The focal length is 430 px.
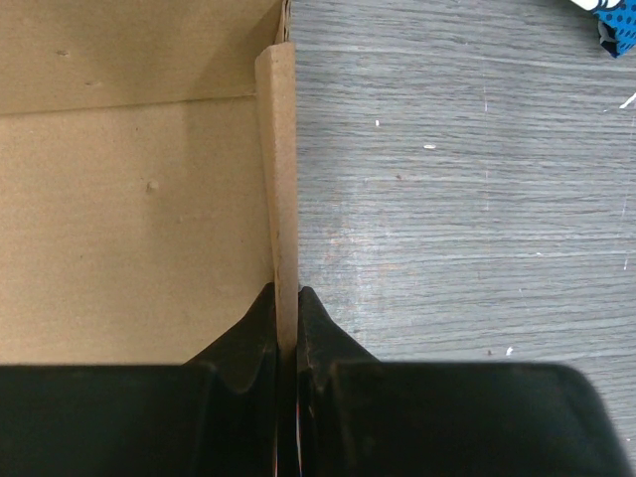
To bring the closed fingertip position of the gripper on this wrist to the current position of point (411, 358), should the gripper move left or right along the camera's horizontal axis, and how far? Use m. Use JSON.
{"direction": "right", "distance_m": 0.047}

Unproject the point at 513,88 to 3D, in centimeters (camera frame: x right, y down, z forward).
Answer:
(7.3, -5.6, 16.4)

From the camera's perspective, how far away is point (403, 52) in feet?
0.499

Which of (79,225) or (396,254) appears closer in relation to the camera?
(79,225)

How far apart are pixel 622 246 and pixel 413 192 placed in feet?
0.323

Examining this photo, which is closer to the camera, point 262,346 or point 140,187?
point 262,346

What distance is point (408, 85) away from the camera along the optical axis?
0.506 ft

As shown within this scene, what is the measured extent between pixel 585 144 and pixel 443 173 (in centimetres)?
6.2

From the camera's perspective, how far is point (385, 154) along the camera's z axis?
0.156m

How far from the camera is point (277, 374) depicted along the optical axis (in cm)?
8.5

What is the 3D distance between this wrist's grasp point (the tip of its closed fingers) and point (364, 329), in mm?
35

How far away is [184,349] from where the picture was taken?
0.482 feet

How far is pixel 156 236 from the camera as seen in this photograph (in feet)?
0.459

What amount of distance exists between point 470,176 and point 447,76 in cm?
3.7

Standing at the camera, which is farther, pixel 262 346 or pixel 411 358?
pixel 411 358

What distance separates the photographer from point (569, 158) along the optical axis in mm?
174

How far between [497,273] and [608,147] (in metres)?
0.068

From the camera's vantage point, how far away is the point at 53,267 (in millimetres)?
134

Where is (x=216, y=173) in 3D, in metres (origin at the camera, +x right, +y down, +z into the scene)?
(-0.034, -0.021, 0.141)

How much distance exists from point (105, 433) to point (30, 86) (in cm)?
13.3

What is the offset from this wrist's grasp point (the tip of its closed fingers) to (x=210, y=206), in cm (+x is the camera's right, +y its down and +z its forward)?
(-2.5, -3.1, -0.7)

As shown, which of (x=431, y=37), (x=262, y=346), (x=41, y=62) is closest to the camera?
(x=262, y=346)

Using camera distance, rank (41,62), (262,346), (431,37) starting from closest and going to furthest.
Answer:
(262,346), (41,62), (431,37)

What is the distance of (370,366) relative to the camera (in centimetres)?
3.4

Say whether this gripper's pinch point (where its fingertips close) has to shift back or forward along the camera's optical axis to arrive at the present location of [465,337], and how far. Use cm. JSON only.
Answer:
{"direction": "forward", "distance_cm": 2.5}

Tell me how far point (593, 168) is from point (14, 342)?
0.732 ft

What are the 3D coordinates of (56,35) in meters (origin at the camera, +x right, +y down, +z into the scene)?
(-0.078, -0.061, 0.124)
